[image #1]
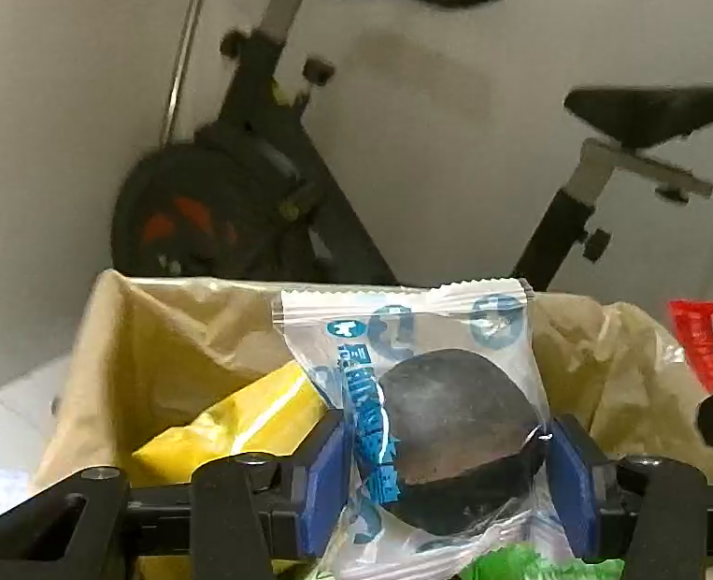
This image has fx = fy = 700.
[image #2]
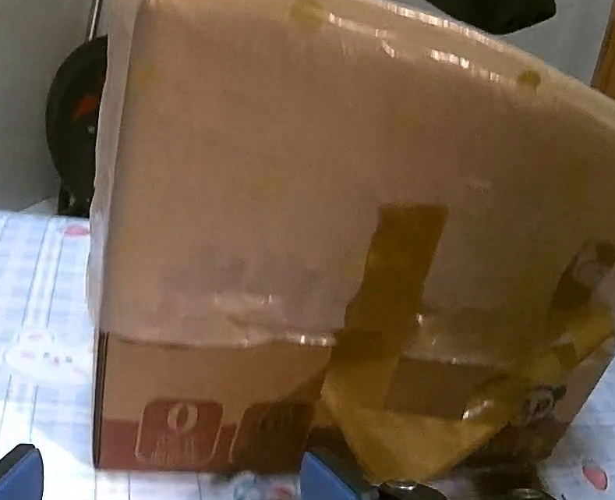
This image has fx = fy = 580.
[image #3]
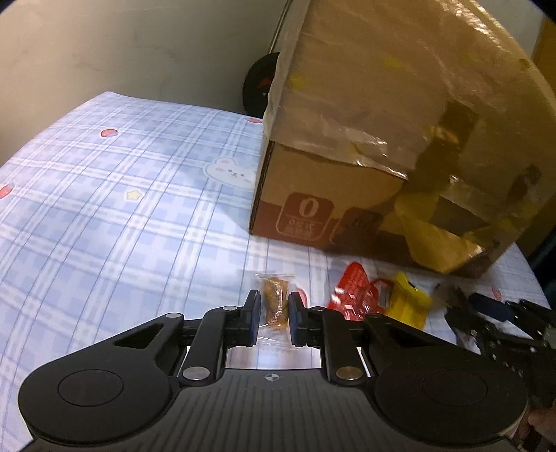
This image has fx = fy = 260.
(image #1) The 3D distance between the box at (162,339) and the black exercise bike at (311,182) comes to 34 inches.
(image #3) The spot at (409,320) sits 7 inches from the camera.
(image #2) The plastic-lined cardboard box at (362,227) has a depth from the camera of 9 inches.
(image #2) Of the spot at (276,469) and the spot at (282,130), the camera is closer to the spot at (282,130).
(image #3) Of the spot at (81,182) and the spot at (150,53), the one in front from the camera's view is the spot at (81,182).
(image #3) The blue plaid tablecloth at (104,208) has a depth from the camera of 8 inches.
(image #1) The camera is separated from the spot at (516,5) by 46 inches.
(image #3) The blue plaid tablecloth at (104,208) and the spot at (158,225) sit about 2 inches from each other.
